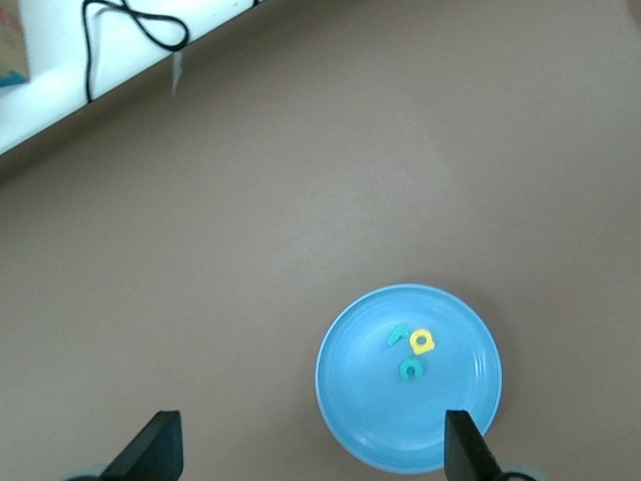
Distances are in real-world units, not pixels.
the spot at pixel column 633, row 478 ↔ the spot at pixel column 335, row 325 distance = 36.6 centimeters.
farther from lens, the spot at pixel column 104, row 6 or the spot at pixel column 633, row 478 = The spot at pixel column 104, row 6.
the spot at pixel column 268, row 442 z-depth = 49.4 centimeters.
